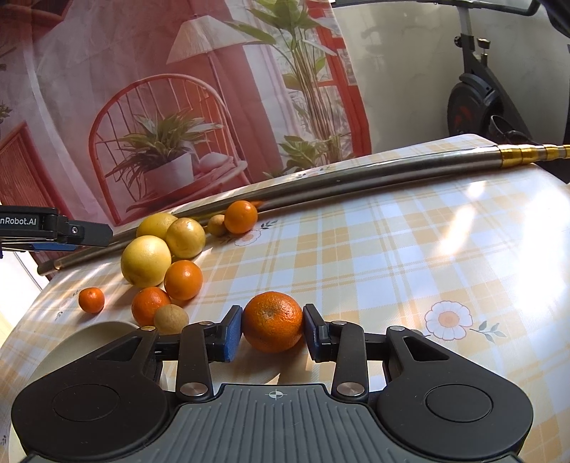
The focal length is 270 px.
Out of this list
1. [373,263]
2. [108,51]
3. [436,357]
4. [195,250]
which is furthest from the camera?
[108,51]

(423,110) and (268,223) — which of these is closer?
(268,223)

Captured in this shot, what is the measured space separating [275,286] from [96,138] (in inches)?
25.33

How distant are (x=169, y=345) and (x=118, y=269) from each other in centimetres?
31.8

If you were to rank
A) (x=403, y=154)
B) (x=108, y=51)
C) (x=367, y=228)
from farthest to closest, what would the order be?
(x=108, y=51), (x=403, y=154), (x=367, y=228)

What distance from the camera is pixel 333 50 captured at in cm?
68.8

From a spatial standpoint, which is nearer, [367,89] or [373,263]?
[373,263]

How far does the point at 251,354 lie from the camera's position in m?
0.160

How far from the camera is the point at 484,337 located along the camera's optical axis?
0.106m

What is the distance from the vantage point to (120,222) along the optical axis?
658mm

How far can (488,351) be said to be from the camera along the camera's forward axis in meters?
0.099

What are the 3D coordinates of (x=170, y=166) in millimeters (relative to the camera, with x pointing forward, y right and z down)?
(651, -276, -220)

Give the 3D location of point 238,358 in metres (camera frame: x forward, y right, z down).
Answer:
(0.160, -0.023, 0.070)

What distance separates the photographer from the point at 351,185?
0.279 metres

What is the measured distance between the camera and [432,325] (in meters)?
0.129

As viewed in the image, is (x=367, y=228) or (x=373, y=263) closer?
(x=373, y=263)

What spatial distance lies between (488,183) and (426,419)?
11.33 inches

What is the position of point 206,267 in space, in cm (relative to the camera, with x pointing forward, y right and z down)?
(26.5, -6.8, 1.8)

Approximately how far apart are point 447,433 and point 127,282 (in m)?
0.342

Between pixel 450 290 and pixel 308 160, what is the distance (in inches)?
29.46

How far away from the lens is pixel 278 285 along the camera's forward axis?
0.207 m

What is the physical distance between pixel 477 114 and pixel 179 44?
3.364 ft

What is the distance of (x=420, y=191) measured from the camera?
24.7 cm
